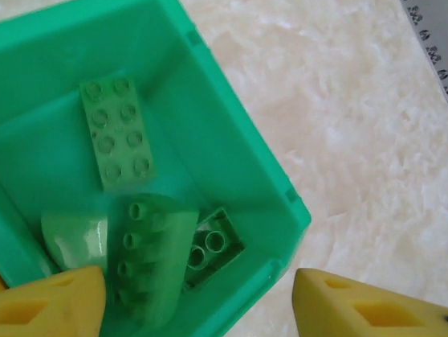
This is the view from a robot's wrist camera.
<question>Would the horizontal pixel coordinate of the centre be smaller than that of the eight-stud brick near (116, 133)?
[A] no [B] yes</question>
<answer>[A]</answer>
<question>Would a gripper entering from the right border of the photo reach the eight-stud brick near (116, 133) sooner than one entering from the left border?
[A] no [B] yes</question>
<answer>[A]</answer>
